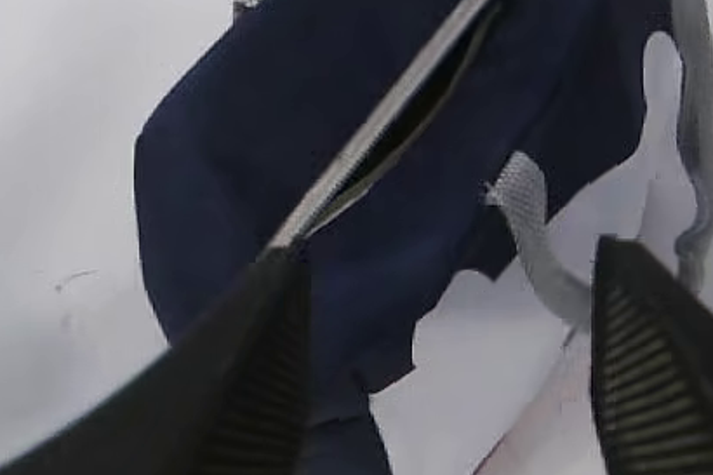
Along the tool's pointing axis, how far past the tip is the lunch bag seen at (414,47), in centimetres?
around 12 centimetres
